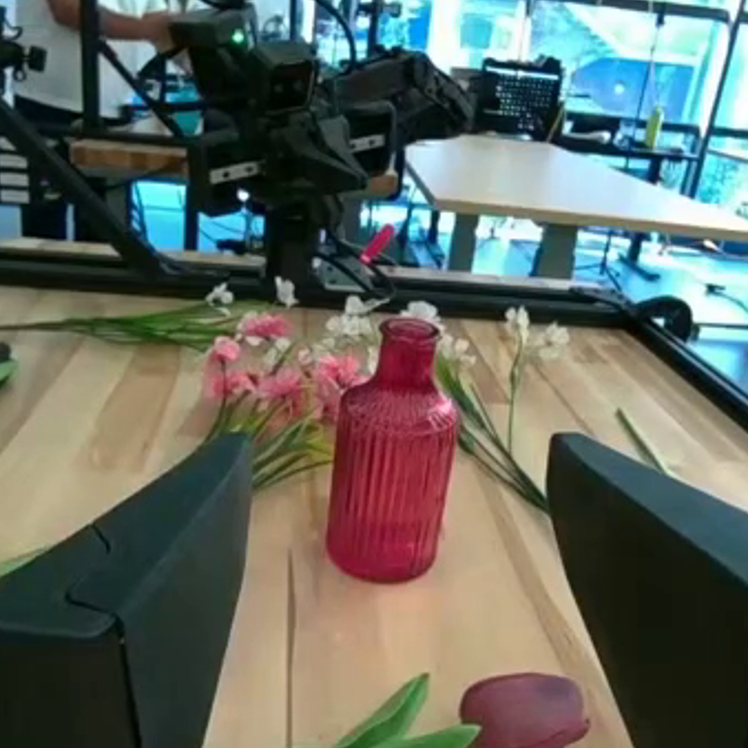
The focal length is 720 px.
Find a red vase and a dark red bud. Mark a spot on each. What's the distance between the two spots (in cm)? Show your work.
Red vase: pixel (392, 448), depth ≈ 33.5 cm
Dark red bud: pixel (525, 711), depth ≈ 26.0 cm
Offset across the image ≈ 9.6 cm
Depth offset = 33.5 − 26.0 = 7.5 cm
Total distance = √(offset across the image² + depth offset²) = √(9.6² + 7.5²) = 12.2 cm
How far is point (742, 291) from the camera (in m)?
3.73
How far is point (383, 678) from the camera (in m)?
0.30
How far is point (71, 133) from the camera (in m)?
1.75
